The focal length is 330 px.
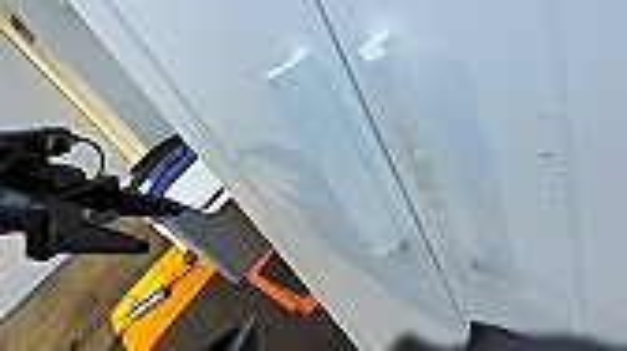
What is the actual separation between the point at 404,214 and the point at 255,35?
7.72 inches

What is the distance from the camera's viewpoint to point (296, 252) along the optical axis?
0.615 metres

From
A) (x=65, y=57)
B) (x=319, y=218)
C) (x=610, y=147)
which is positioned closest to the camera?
(x=610, y=147)

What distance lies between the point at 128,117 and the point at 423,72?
182.3 cm

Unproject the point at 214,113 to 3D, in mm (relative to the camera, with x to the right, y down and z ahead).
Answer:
(-111, -80, 403)

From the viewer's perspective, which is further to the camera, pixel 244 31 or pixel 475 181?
pixel 244 31

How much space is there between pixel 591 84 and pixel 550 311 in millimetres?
203

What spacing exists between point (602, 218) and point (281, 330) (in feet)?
4.493

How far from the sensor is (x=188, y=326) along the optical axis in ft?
5.370

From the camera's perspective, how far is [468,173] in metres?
0.212

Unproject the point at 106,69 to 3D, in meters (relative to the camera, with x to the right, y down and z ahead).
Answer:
(-0.970, -0.534, 1.586)

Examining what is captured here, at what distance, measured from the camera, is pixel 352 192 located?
0.916ft

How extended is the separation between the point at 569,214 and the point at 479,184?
0.160 feet

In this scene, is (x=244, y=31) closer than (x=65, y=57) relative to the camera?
Yes

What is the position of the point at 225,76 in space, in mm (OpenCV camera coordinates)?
(-78, -101, 322)

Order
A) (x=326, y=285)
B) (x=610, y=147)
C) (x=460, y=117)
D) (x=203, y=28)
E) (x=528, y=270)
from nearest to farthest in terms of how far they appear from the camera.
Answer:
(x=610, y=147) < (x=460, y=117) < (x=528, y=270) < (x=203, y=28) < (x=326, y=285)

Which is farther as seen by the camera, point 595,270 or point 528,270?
point 528,270

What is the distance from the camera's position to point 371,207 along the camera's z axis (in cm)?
29.2

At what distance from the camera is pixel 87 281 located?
2.447 meters

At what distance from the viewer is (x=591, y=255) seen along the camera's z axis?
19.3cm

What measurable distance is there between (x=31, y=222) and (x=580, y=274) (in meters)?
0.412

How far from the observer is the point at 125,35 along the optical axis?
39.5cm

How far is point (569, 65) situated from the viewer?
0.135 meters
